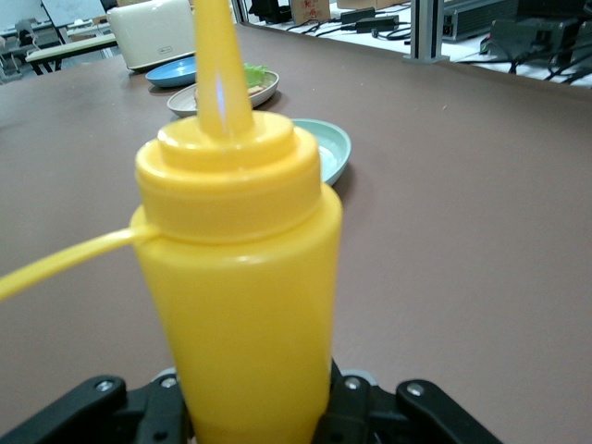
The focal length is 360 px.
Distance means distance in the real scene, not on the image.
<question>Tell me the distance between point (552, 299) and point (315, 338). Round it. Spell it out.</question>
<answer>Nineteen centimetres</answer>
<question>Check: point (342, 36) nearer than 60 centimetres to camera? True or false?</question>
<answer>False</answer>
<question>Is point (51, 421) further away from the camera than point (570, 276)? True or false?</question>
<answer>False</answer>
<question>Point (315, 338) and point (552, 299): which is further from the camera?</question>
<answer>Point (552, 299)</answer>
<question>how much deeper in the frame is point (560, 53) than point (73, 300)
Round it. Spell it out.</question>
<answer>Twenty-one centimetres</answer>
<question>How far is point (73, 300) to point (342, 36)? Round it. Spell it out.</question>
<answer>Ninety-one centimetres</answer>
